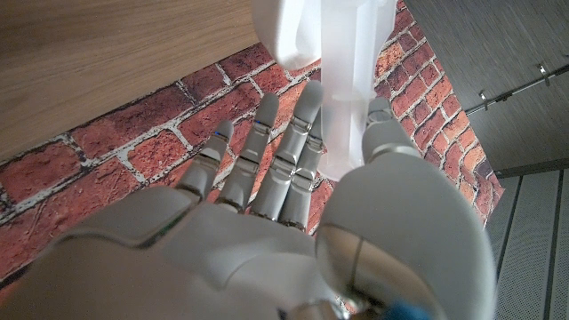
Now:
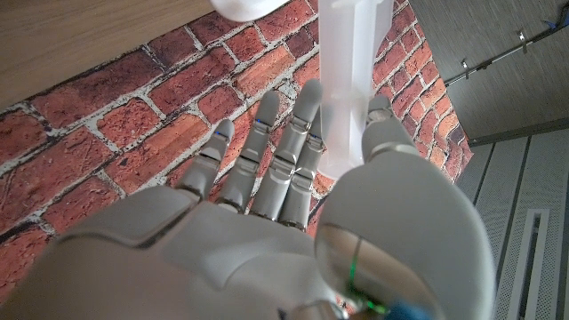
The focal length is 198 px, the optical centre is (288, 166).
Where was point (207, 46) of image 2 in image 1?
[235, 81]
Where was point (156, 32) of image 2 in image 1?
[191, 69]
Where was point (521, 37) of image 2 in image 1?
[542, 70]
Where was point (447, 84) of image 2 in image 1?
[467, 115]
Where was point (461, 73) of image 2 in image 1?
[480, 104]
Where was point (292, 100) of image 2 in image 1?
hidden
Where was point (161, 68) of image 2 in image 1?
[191, 101]
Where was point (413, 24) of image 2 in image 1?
[432, 59]
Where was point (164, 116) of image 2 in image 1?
[190, 148]
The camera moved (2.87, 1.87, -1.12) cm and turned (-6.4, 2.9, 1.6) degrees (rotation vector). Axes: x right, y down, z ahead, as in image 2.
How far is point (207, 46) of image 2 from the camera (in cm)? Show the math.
Same point in image 1: (235, 81)
Lens distortion: small, but non-square pixels can throw off triangulation
Depth by eye ≈ 42.6 cm
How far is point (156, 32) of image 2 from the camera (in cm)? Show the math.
Same point in image 1: (191, 69)
Lens distortion: small, but non-square pixels can throw off triangulation
Depth by eye ≈ 37.4 cm
